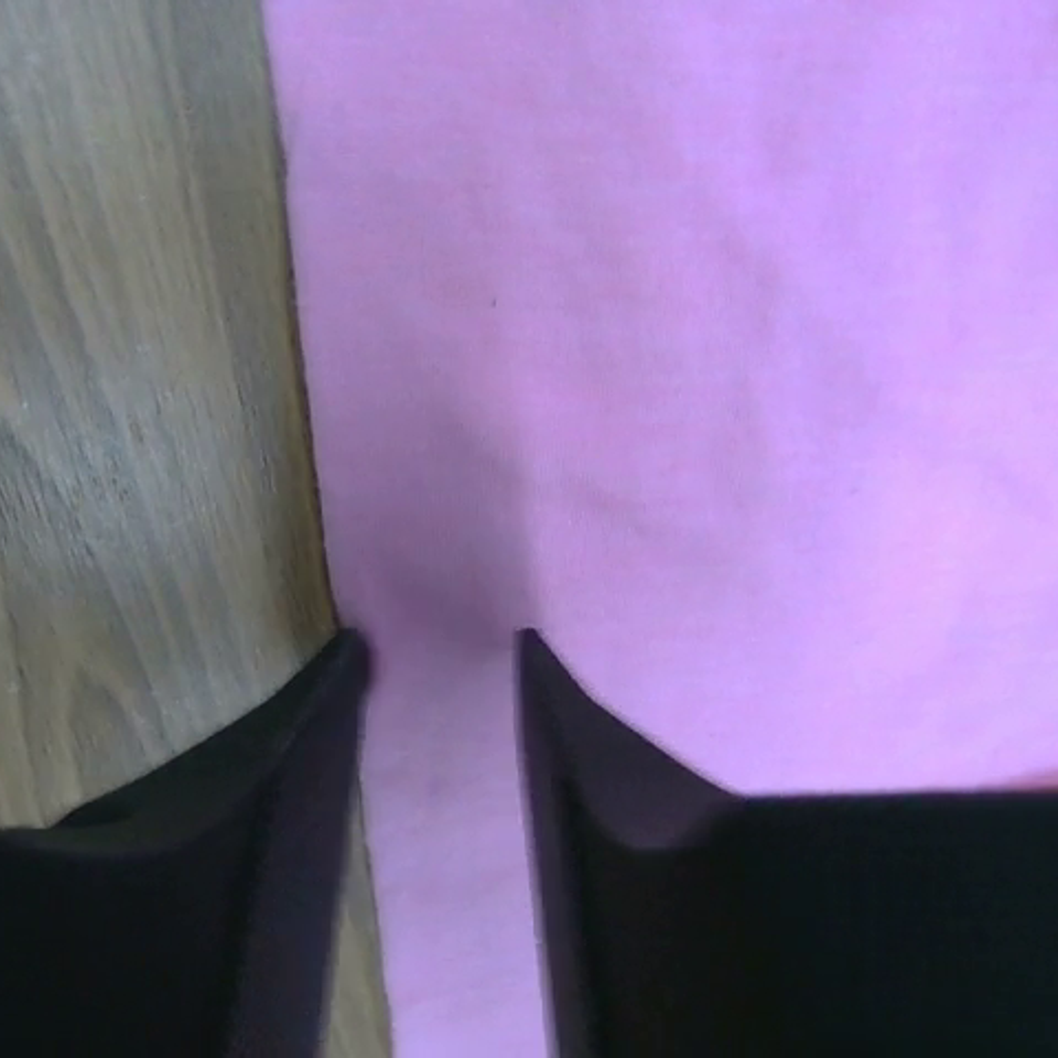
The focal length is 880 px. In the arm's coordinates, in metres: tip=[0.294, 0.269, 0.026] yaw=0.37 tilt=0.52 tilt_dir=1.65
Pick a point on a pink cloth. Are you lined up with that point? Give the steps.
Pink cloth: pixel (735, 329)
Going straight down, the gripper lands at: (432, 633)
Error right in the picture ≈ 0.050 m
Error up in the picture ≈ 0.051 m
Picture right, in the arm's axes = (cos(yaw), sin(yaw)) = (cos(0.37), sin(0.37)) = (0.932, 0.362)
Picture up, in the arm's axes = (-sin(yaw), cos(yaw)) = (-0.362, 0.932)
Move = error right × picture right + error up × picture up = 0.050 × (0.932, 0.362) + 0.051 × (-0.362, 0.932) = (0.028, 0.066) m
Goal = tip + move = (0.294, 0.269) + (0.028, 0.066) = (0.322, 0.335) m
Length of the move = √(0.028² + 0.066²) = 0.072 m
Lined up (within 0.02 m)? 0.072 ≥ 0.02, so no
